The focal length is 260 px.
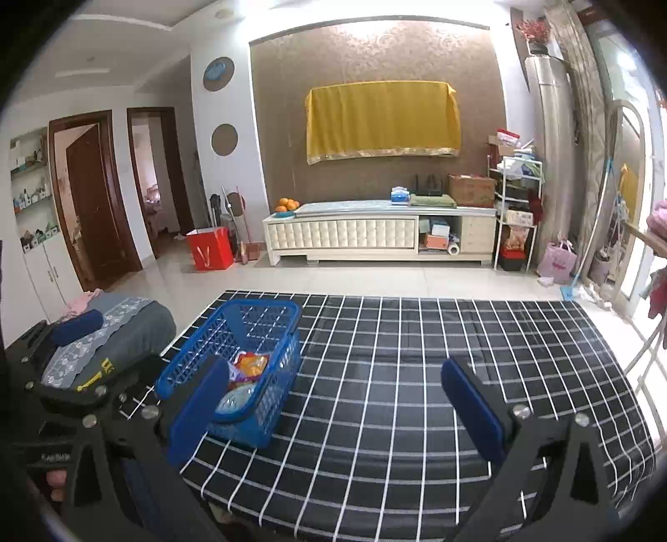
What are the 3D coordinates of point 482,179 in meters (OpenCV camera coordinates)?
(1.036, -0.734, 1.467)

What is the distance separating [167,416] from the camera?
6.6 cm

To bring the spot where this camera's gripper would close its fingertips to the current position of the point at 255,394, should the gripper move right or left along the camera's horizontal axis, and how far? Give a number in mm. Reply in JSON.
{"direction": "left", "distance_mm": 98}

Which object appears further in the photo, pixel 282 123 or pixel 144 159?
pixel 144 159

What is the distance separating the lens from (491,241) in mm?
1601

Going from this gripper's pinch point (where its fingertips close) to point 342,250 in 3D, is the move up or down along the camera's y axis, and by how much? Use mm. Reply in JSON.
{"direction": "up", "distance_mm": 279}

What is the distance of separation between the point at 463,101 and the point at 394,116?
1.955 ft

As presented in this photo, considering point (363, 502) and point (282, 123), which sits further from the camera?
point (282, 123)

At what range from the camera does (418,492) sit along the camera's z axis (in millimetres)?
245

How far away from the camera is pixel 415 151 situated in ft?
5.486

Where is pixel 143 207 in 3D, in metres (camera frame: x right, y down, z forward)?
(-2.392, -0.949, 2.431)

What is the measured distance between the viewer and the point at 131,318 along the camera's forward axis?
2.350 ft

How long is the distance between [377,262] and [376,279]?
0.276 meters

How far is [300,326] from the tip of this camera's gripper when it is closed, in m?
0.491

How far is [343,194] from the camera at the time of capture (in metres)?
2.018

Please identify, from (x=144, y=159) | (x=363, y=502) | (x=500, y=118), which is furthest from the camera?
(x=144, y=159)

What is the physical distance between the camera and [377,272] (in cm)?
176.8

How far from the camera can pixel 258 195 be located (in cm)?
215.7

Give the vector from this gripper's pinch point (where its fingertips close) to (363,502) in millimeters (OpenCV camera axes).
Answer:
(37, 254, 115)

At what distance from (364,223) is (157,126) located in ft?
12.065

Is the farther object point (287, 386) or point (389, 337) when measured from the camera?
point (389, 337)

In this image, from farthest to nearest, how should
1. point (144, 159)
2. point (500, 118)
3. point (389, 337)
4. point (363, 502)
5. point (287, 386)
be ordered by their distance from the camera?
1. point (144, 159)
2. point (500, 118)
3. point (389, 337)
4. point (287, 386)
5. point (363, 502)

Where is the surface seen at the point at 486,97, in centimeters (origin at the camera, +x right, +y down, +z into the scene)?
(119.7, -147.0, 133.7)

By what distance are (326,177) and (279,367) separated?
190.5 cm

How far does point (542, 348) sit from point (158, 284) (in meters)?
2.702

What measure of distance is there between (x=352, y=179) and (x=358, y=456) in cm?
196.3

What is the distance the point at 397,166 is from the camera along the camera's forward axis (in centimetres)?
180.7
